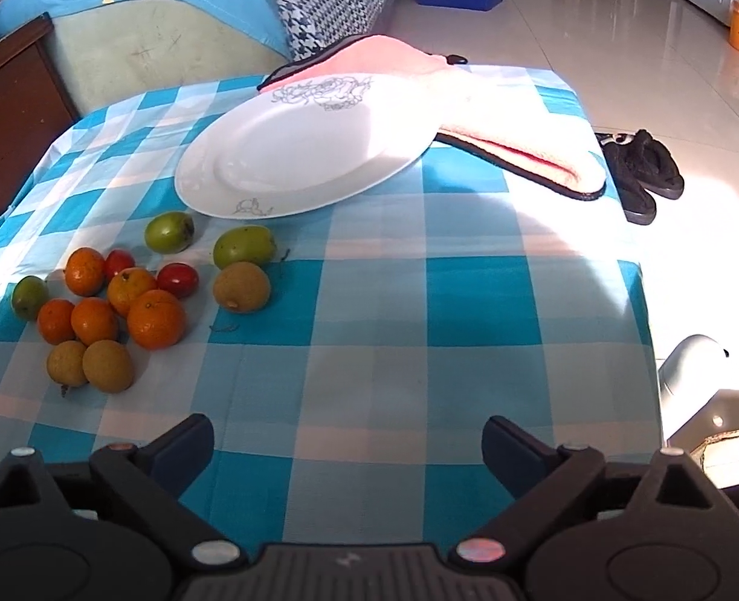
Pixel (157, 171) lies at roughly 361 millimeters from the camera.
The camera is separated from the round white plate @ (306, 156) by 317 millimeters.
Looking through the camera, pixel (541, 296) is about 223 millimeters away.
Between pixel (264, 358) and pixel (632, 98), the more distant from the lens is pixel (632, 98).
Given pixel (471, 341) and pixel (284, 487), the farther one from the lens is pixel (471, 341).
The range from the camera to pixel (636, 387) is 186 millimeters.
